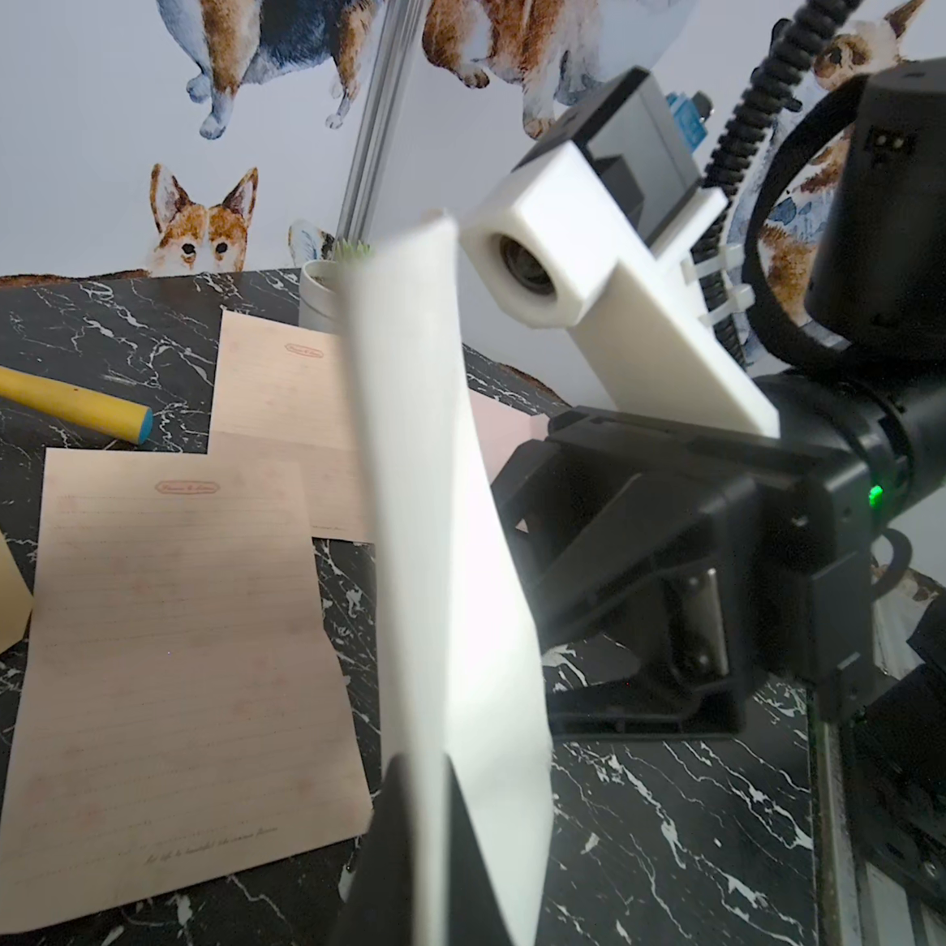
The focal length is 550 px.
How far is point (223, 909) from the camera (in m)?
0.201
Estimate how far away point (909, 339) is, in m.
0.141
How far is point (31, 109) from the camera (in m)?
0.453
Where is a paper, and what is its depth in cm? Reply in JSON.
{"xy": [183, 768], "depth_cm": 23.3}
